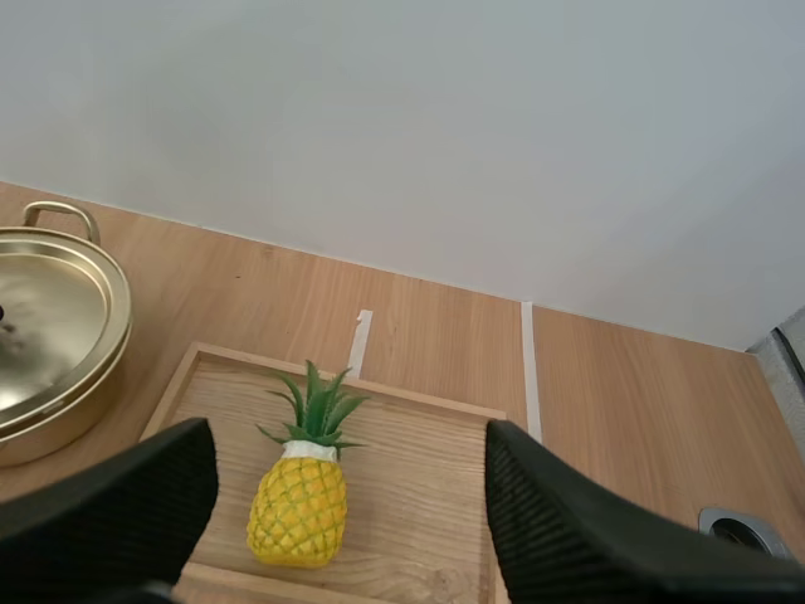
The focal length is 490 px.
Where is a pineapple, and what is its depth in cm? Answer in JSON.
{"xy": [297, 516], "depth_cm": 28.1}
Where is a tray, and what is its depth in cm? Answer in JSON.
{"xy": [418, 544], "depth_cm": 33.7}
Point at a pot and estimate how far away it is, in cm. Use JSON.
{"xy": [66, 296], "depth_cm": 33.5}
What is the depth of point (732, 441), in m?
0.458
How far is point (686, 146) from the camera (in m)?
0.371
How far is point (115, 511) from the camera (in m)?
0.078
